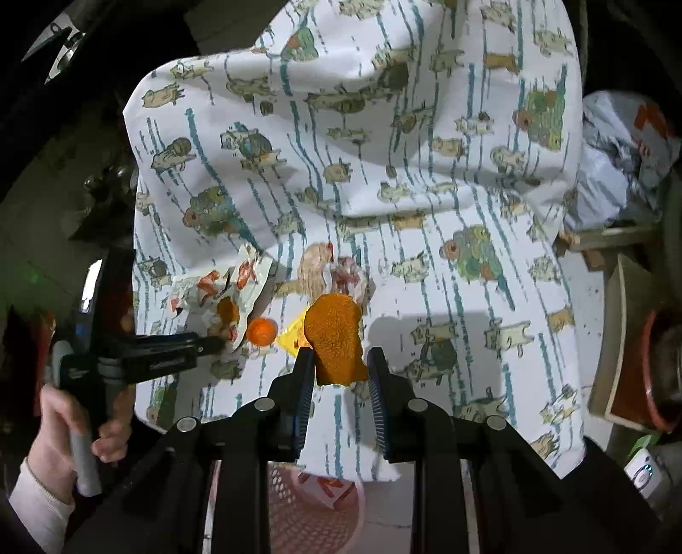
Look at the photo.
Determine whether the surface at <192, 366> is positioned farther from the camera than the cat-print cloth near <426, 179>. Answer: No.
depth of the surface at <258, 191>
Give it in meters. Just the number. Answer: 0.261
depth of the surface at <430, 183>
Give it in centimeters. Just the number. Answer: 28.3
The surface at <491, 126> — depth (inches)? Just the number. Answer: 8.5
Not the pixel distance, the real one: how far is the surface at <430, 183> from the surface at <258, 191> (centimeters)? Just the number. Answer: 19.8
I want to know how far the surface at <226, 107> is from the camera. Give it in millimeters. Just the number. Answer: 184
